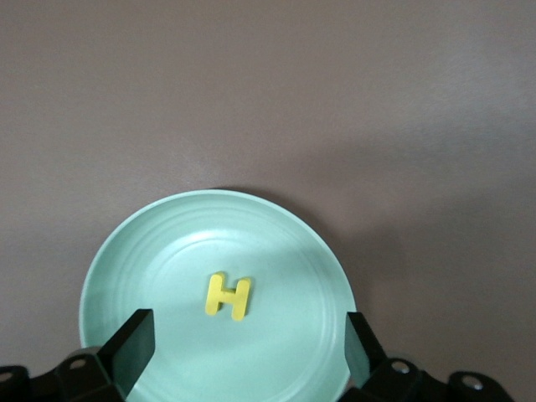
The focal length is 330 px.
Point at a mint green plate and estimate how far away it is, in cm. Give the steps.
Location: (278, 355)
Edges: (82, 296), (352, 296)
Apparent size = 352 - 82 = 270 px
Physical size ≈ 19.2 cm
Depth = focal length * physical size / apparent size = 330 * 19.2 / 270 = 23.5 cm
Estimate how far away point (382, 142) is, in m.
0.238
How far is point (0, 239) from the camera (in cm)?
26.0
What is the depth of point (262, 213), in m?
0.230
